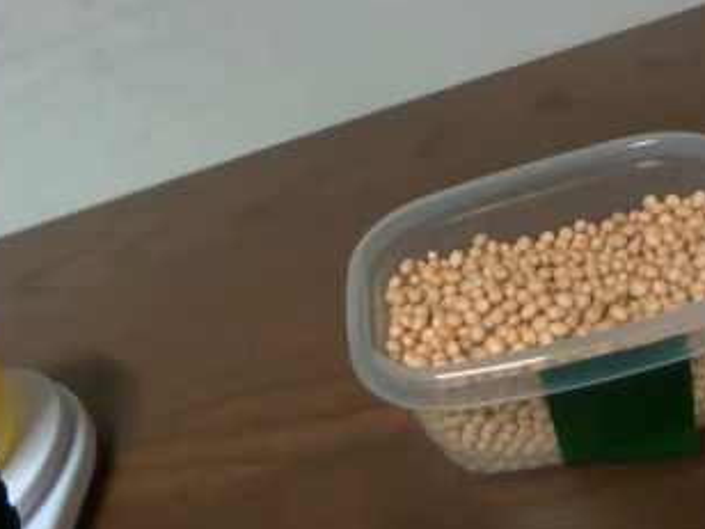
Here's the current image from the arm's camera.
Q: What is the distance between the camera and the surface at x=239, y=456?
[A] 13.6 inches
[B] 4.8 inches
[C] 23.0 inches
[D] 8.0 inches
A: A
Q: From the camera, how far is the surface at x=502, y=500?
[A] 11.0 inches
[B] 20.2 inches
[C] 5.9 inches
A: A
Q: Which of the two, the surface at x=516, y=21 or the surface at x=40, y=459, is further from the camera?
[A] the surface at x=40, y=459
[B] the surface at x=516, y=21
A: B
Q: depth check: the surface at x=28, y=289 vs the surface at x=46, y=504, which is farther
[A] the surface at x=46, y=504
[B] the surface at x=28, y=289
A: B
